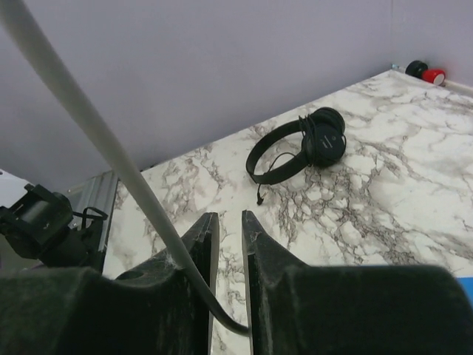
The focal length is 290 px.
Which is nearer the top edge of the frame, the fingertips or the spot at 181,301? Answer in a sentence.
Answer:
The fingertips are nearer the top of the frame than the spot at 181,301.
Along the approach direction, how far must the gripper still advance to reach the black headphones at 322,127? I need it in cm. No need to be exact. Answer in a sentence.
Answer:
The fingertips would draw level with the black headphones at 322,127 after a forward move of 29 centimeters.
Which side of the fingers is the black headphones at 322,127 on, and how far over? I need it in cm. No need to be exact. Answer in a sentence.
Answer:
The left-right offset of the black headphones at 322,127 with respect to the end effector is 15 centimeters to the right.
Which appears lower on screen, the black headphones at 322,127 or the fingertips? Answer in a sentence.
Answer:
In the 2D image, the fingertips appear lower than the black headphones at 322,127.
